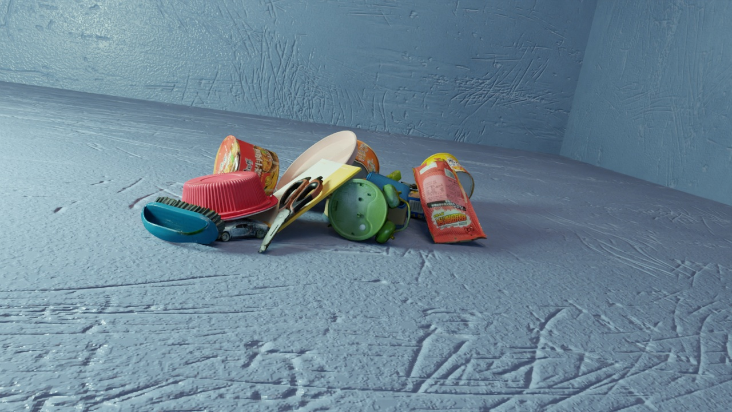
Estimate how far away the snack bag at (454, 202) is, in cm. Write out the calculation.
Edges: (432, 161), (461, 242)
Actual size parallel to the image plane: about 18.6 cm
Size in the image = sqrt((461 - 432)^2 + (242 - 161)^2) = 86 px
Focal length: about 520 px
Depth = focal length * actual size / size in the image = 520 * 18.6 / 86 = 112.5 cm
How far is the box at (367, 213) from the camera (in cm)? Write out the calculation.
Edges: (324, 211), (410, 211)
Actual size parallel to the image plane: about 18.3 cm
Size in the image = 410 - 324 = 86 px
Depth = focal length * actual size / size in the image = 520 * 18.3 / 86 = 110.7 cm
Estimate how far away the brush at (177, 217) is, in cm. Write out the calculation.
Edges: (141, 211), (220, 234)
Actual size parallel to the image plane: about 13.3 cm
Size in the image = sqrt((220 - 141)^2 + (234 - 211)^2) = 82 px
Depth = focal length * actual size / size in the image = 520 * 13.3 / 82 = 84.3 cm
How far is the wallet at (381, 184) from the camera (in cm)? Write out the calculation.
Edges: (366, 176), (409, 193)
Actual size parallel to the image plane: about 9.6 cm
Size in the image = sqrt((409 - 366)^2 + (193 - 176)^2) = 46 px
Depth = focal length * actual size / size in the image = 520 * 9.6 / 46 = 108.5 cm
